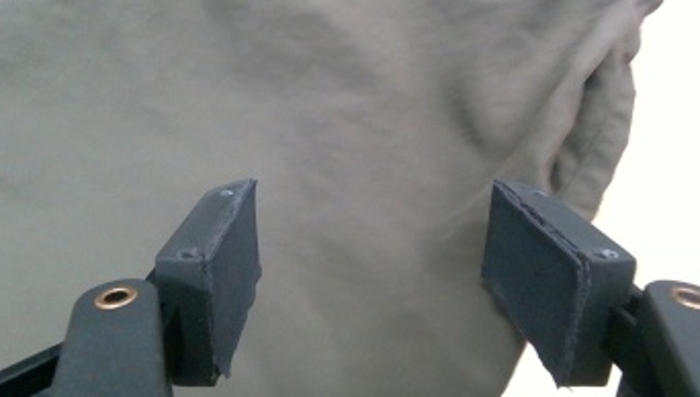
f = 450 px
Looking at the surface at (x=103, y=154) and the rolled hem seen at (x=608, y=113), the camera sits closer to the rolled hem seen at (x=608, y=113).
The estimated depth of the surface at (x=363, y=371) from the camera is 0.09 metres.
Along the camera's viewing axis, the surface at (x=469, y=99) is 0.12 metres out.
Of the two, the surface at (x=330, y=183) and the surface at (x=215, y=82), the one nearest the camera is the surface at (x=330, y=183).
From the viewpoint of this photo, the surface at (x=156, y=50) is 0.16 metres away.
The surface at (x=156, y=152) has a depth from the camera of 0.14 metres.
